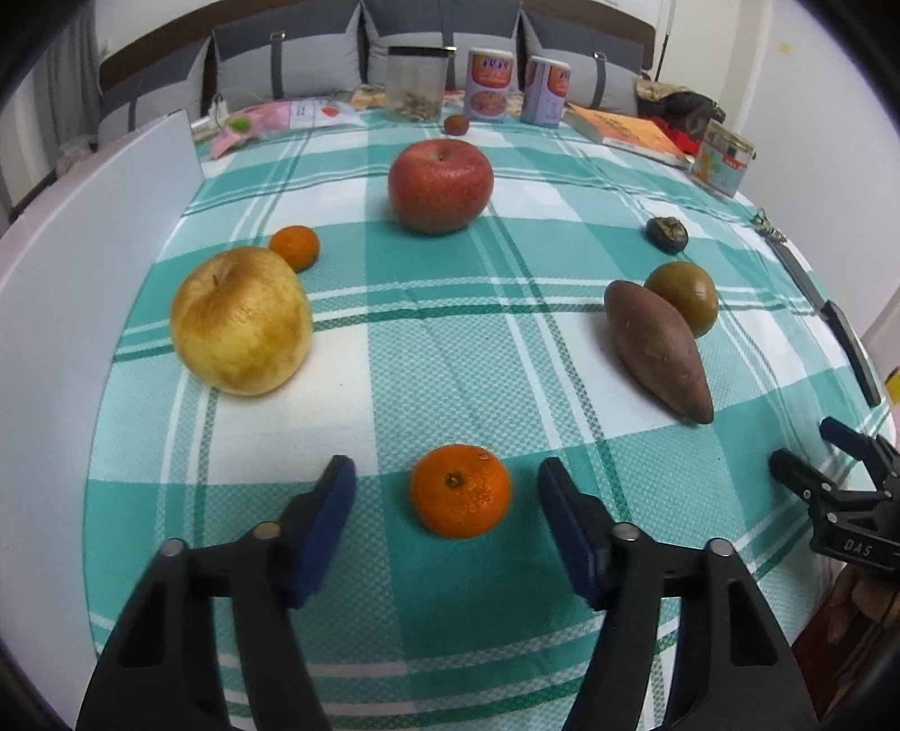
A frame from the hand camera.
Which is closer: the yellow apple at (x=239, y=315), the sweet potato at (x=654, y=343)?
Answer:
The yellow apple
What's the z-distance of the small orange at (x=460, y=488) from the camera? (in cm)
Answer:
10.3 centimeters
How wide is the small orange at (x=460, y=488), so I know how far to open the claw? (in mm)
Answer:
33 millimeters
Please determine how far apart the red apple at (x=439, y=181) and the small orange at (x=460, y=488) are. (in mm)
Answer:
166 millimeters
